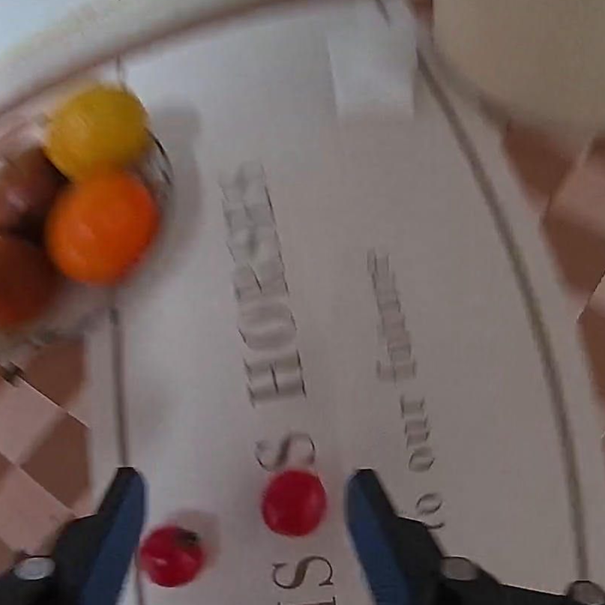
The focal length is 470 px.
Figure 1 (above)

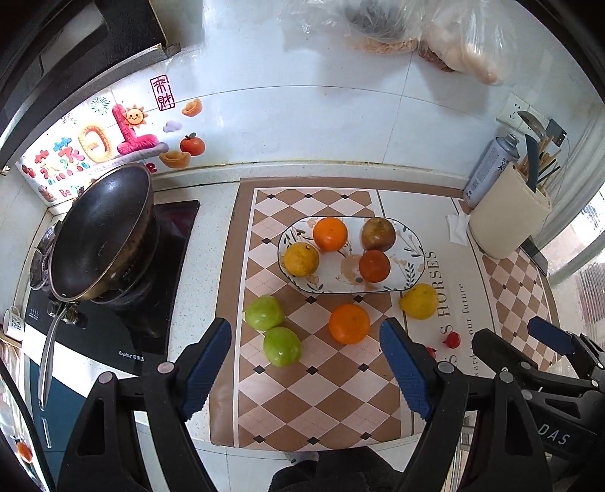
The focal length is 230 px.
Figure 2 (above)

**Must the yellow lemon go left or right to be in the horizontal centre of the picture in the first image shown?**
right

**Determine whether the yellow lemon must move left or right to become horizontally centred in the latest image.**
left

